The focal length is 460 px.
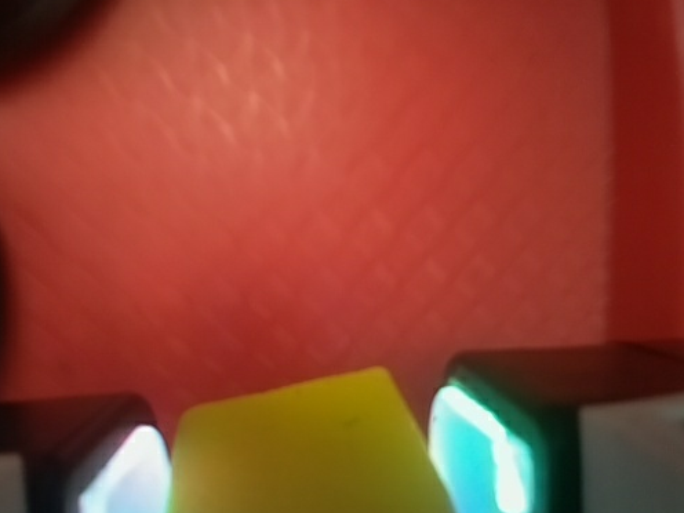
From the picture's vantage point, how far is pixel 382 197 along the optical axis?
0.360ft

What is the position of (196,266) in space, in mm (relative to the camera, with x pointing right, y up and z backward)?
(-34, -2, -103)

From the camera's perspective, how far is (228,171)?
0.10m

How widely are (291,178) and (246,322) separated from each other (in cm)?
3.5

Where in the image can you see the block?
[310,491]

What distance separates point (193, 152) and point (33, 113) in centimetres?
3.7

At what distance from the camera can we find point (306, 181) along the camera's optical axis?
0.11 meters

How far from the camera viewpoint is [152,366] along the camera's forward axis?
0.339ft

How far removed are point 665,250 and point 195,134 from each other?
0.12m

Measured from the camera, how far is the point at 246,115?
0.336ft

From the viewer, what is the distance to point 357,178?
4.27 inches

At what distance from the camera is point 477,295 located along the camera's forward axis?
11.6cm

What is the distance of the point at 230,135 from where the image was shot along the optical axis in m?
0.10

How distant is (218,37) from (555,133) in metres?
0.09

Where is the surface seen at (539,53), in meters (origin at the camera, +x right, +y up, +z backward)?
(0.049, 0.050, -0.114)
